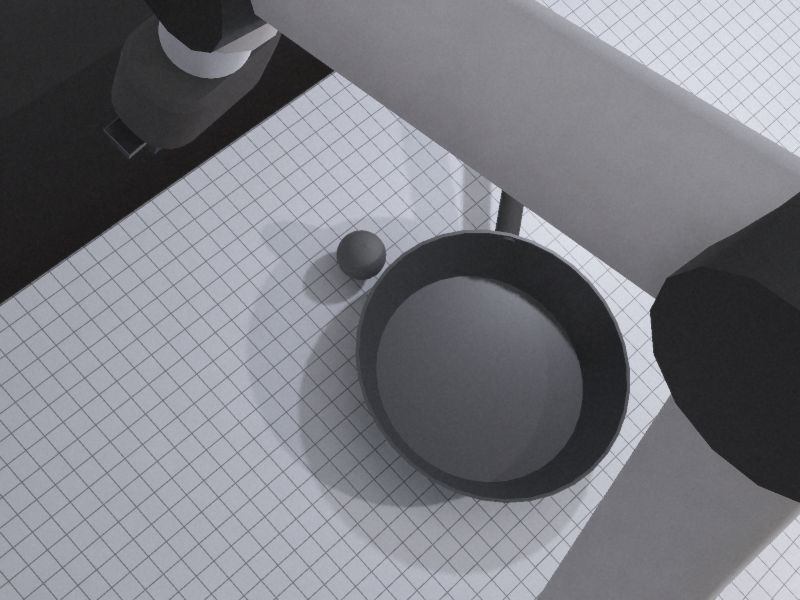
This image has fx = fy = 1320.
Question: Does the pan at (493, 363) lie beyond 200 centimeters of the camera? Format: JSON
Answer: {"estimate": false}

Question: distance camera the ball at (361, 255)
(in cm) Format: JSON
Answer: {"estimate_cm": 110.7}

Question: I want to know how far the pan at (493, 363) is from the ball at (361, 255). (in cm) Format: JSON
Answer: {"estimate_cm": 15.0}

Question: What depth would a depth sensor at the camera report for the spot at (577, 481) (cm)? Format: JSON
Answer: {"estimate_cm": 107.6}

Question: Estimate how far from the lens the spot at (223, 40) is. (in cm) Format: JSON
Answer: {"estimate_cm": 58.9}

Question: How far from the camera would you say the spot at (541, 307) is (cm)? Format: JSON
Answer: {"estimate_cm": 117.3}

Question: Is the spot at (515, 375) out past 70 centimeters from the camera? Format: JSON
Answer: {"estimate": true}

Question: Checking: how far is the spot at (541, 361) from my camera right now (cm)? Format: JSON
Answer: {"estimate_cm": 115.3}

